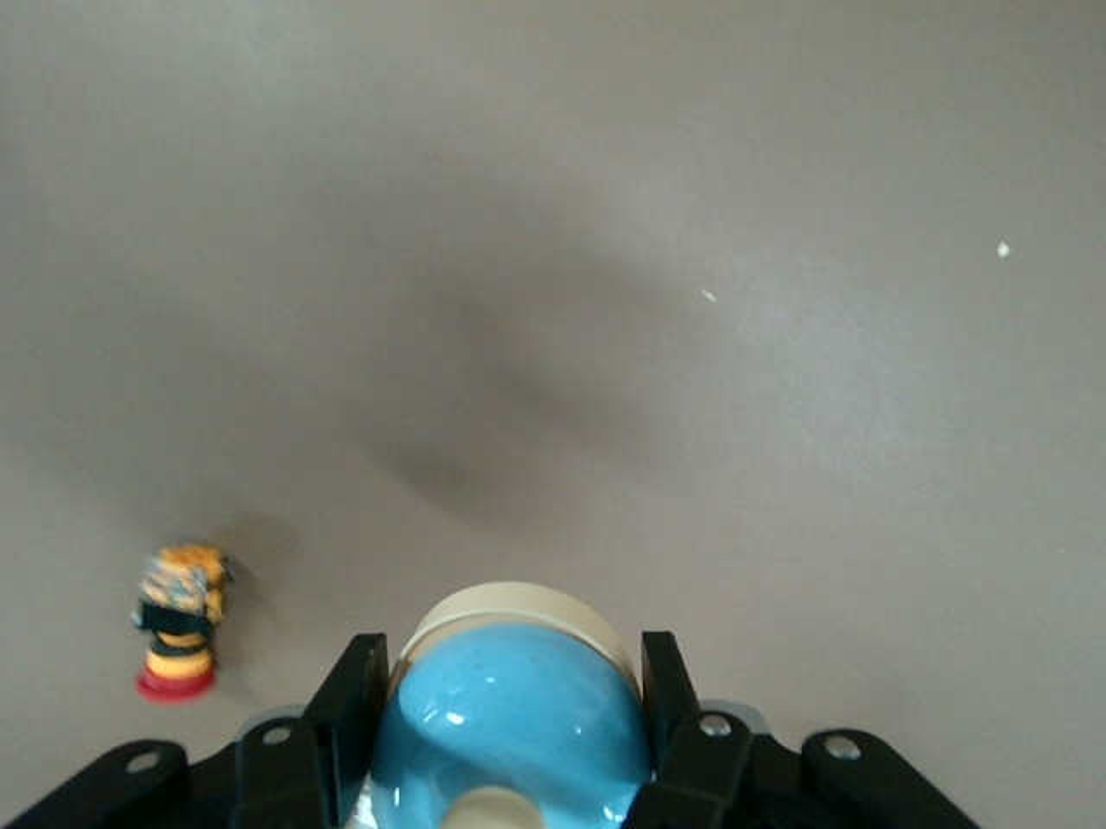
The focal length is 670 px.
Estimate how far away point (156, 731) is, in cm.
39.1
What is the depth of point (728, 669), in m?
0.340
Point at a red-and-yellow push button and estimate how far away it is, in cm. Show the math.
Position in the image: (178, 619)
Endpoints: (164, 700), (190, 545)
Span in pixels = sqrt((190 - 164)**2 + (700 - 545)**2) = 157 px
Physical span ~ 8.1 cm
Depth = focal length * physical span / span in pixels = 670 * 8.1 / 157 = 34.6 cm
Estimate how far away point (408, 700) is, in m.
0.133
